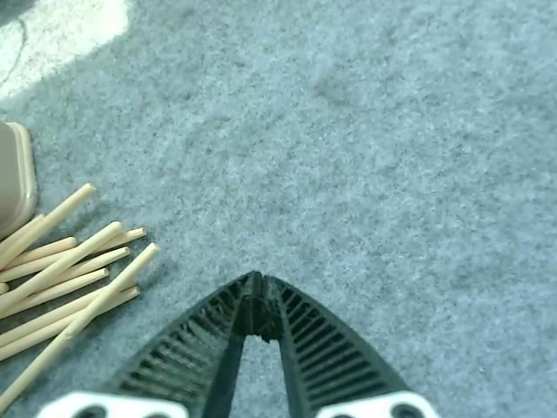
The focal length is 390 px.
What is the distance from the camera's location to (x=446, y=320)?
5.69 inches

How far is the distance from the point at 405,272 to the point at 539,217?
54 millimetres

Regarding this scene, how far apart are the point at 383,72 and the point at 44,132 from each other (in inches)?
7.54

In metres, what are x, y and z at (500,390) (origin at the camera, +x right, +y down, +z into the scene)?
(0.072, 0.062, 0.133)

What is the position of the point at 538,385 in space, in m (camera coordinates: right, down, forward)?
(0.084, 0.059, 0.132)

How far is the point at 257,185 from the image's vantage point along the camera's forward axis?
0.599 ft

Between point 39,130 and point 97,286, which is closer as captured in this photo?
point 97,286

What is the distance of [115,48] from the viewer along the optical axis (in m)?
0.238

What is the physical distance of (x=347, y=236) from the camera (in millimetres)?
164

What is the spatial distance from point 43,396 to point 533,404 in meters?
0.194

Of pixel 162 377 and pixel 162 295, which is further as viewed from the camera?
pixel 162 295

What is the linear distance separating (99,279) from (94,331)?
0.076ft

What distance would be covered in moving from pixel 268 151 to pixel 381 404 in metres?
0.132

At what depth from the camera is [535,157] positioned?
15.7 cm

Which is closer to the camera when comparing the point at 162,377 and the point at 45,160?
the point at 162,377

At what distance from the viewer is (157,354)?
0.088m

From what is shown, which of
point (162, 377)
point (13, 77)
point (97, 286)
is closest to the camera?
point (162, 377)

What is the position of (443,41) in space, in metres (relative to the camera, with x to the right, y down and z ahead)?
(0.073, -0.079, 0.185)

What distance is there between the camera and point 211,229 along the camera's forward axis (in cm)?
18.0

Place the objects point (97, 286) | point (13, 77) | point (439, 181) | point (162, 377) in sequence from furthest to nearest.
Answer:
point (13, 77), point (97, 286), point (439, 181), point (162, 377)

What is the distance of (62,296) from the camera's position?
18.7cm

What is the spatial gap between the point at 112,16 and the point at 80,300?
0.178 meters

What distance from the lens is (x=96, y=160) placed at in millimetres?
211
